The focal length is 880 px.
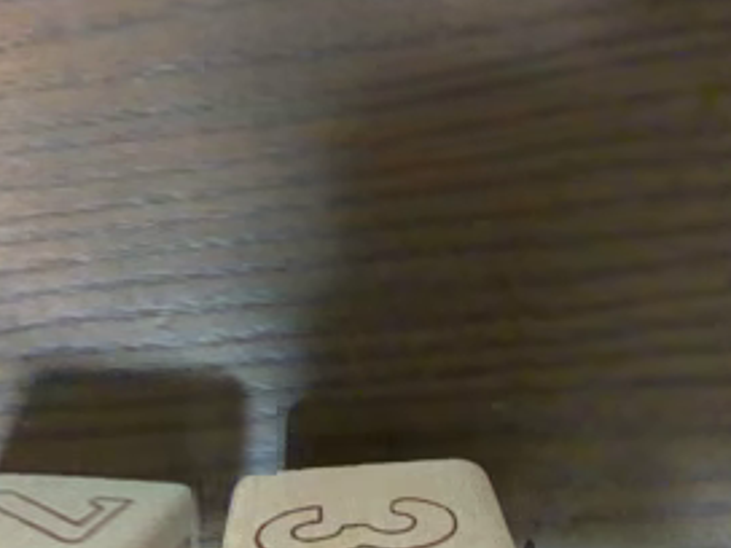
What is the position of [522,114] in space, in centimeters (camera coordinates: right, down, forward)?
(1.9, -1.9, 10.6)

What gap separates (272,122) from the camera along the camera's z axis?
0.360ft

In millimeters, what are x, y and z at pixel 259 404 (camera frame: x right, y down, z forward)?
(-14, 17, 112)

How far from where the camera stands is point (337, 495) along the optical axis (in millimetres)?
95

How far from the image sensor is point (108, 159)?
0.113 meters

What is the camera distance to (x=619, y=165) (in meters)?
0.105

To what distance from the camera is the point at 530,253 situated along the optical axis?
0.107 metres

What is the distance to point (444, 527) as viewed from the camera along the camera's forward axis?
8.7 cm

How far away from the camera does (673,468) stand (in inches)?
4.17

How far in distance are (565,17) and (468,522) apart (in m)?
0.059

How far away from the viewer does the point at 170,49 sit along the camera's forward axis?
4.37 inches

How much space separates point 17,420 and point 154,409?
2.0 centimetres

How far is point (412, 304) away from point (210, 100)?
1.40 inches

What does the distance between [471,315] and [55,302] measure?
0.179ft

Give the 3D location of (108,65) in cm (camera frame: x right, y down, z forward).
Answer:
(-3.2, -2.6, 11.2)

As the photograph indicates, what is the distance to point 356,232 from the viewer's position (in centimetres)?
10.9

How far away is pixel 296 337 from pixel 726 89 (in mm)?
59

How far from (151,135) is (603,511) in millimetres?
74
